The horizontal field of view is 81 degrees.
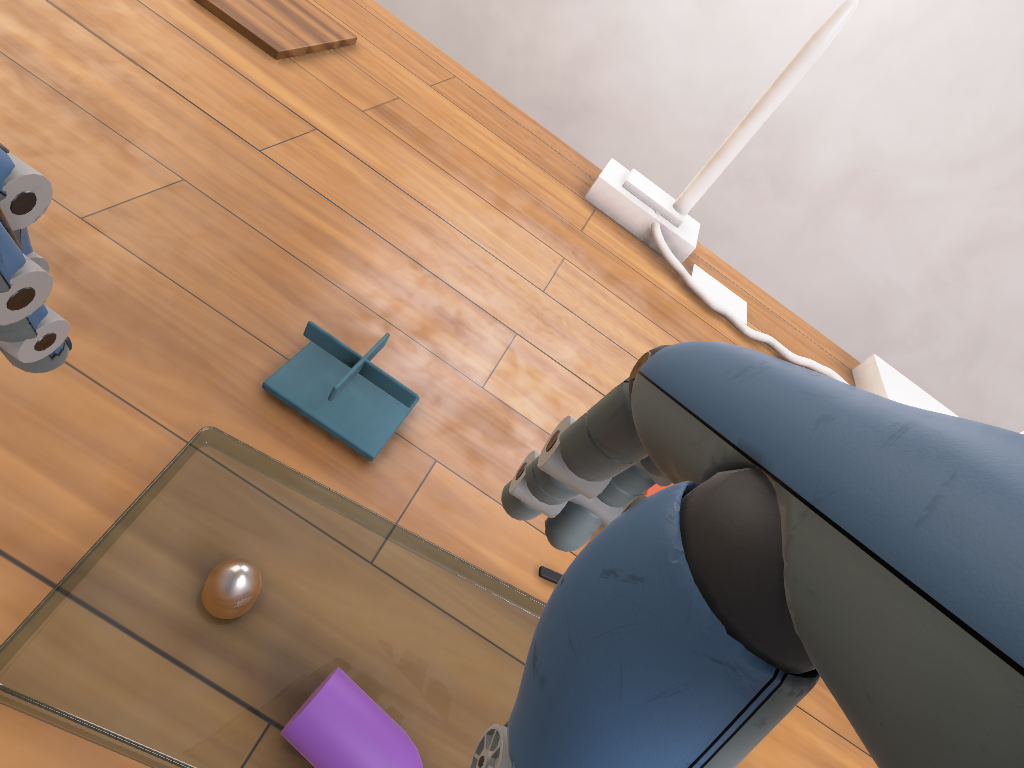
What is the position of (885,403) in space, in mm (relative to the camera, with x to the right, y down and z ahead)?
(67, 4, 107)

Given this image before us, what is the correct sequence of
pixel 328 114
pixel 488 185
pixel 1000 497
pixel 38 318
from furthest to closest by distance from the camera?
pixel 488 185 > pixel 328 114 > pixel 38 318 > pixel 1000 497

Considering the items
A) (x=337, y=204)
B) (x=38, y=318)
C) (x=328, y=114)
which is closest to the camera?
(x=38, y=318)

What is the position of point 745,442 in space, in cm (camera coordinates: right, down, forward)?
(4.7, 1.2, 12.1)

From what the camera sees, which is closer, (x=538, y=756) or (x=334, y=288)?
(x=538, y=756)

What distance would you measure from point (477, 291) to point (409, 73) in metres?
0.561

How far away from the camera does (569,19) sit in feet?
6.185

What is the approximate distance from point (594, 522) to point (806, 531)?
22.1 cm

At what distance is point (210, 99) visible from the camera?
716mm

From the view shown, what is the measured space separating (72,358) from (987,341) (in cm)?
250.3

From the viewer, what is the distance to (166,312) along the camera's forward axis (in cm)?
49.7

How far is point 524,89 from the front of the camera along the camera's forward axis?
6.698 feet

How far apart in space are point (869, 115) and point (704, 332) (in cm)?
129.2

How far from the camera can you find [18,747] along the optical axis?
0.296 meters

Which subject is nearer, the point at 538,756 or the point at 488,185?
the point at 538,756

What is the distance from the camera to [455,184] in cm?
88.9

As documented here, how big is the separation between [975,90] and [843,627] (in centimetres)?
219.5

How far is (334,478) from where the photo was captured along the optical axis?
478 mm

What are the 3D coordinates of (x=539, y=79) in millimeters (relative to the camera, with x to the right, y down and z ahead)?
(93, -1026, 2009)

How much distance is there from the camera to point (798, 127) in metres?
1.852

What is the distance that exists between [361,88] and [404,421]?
0.641 metres

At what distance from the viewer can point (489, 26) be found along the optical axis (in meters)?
1.968

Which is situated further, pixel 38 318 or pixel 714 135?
pixel 714 135
